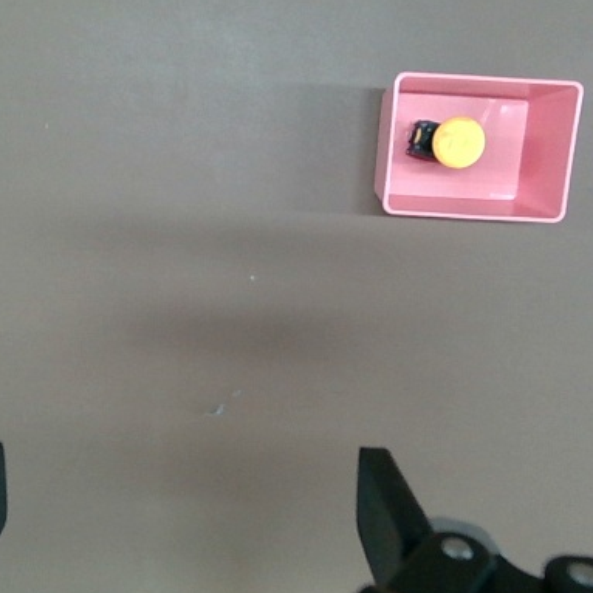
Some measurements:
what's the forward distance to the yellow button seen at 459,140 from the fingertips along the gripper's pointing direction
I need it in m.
0.297 m.
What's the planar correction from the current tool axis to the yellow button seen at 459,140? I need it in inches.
7.4 in to the right, 4.1 in up.
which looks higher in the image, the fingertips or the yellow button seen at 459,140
The yellow button seen at 459,140.
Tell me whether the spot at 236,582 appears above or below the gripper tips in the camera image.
Below.
